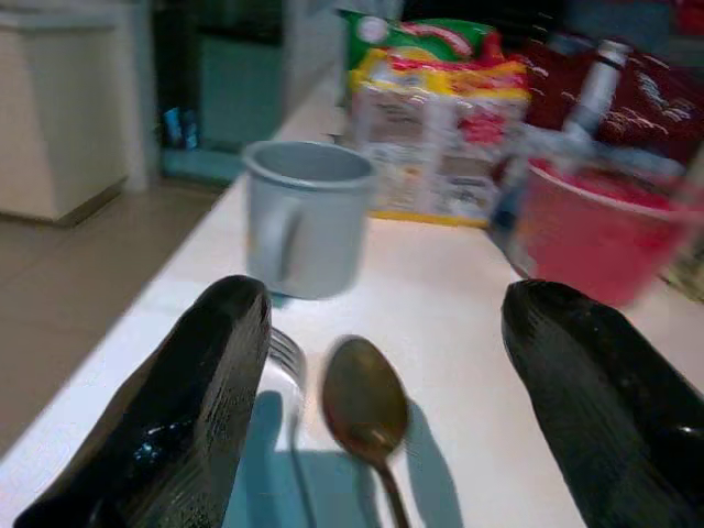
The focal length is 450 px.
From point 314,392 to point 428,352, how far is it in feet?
0.235

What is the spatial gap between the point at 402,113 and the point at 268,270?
0.178 meters

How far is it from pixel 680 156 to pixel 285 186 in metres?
0.315

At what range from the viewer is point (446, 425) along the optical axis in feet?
0.666

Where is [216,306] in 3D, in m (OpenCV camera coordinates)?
(-0.025, 0.009, 0.083)

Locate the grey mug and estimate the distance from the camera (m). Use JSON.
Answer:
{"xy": [303, 215], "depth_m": 0.243}

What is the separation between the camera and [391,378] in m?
0.210

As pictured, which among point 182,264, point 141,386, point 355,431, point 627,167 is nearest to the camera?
point 141,386

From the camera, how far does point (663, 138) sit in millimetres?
345

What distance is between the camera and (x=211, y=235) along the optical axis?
32.7 centimetres

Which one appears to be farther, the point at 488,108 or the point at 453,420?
the point at 488,108

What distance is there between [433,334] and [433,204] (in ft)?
0.530

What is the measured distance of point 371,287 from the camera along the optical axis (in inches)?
11.69

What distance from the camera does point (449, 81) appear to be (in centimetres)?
36.1

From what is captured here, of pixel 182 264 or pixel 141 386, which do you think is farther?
pixel 182 264

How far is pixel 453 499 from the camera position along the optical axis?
0.565 feet

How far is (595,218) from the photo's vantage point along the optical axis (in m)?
0.284

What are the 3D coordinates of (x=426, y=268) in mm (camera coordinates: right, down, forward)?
(55, 7, 330)
